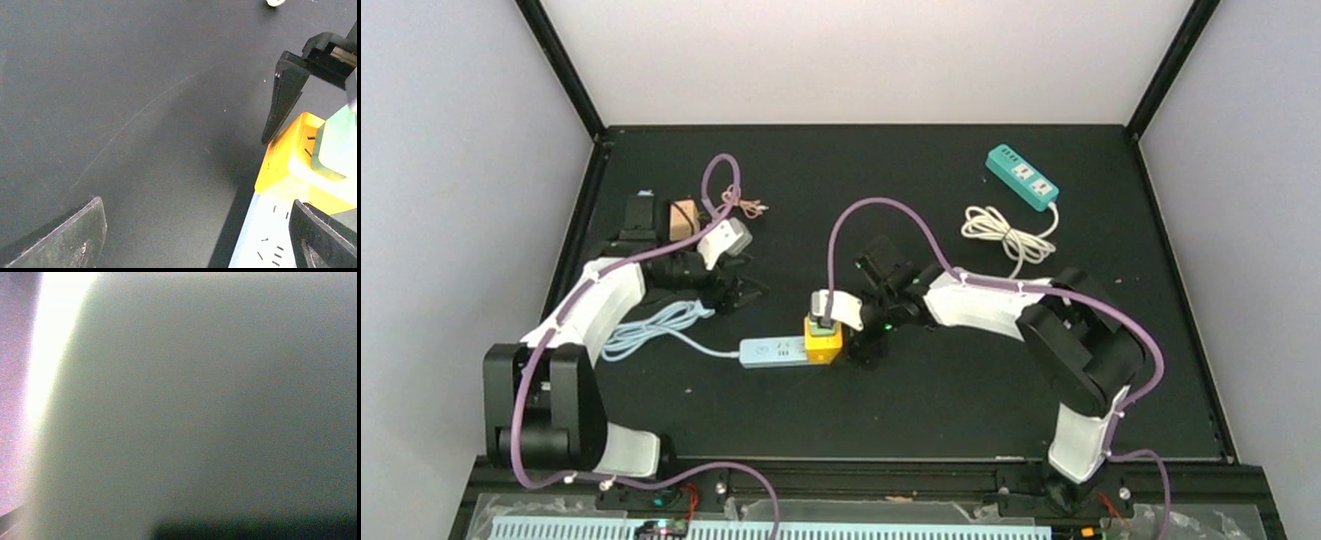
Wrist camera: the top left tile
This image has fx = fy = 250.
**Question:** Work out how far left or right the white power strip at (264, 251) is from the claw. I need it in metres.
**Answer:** Something like 0.054 metres right.

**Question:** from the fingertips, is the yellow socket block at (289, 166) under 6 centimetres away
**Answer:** nope

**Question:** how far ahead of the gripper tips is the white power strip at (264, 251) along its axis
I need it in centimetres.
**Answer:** 6.4 centimetres forward.

